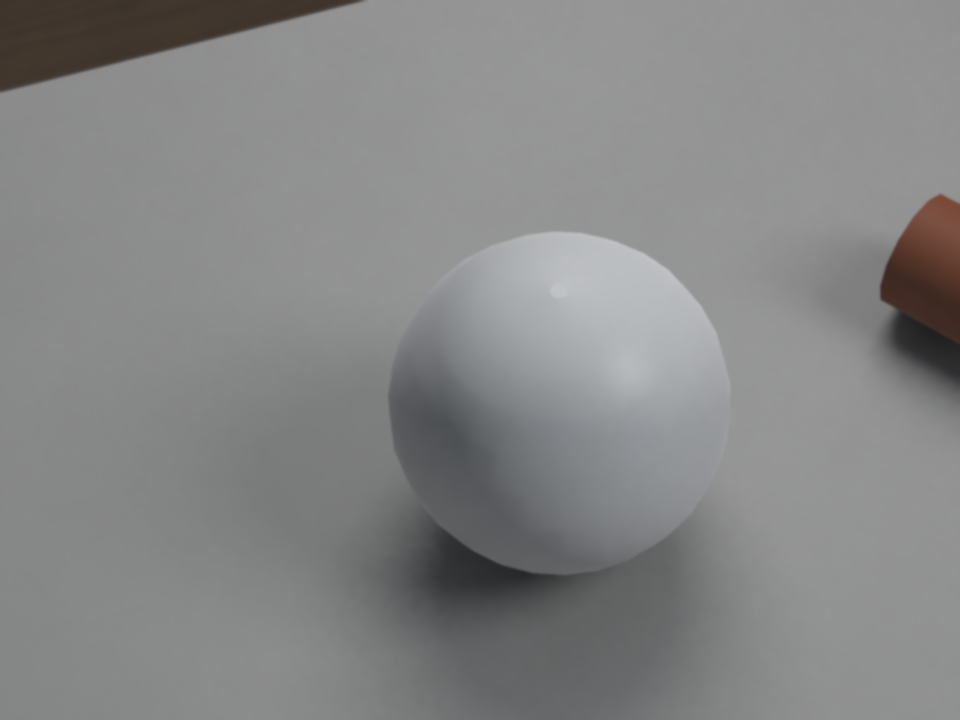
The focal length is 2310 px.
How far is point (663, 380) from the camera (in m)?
0.395
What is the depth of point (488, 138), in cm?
50.7
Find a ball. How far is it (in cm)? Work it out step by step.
Pixel: (559, 403)
Endpoints: (559, 232), (559, 573)
Span in the image = 573 - 232 = 341 px
Real span: about 6.1 cm
Depth = focal length * real span / span in the image = 2310 * 6.1 / 341 = 41.3 cm
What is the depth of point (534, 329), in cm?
39.3
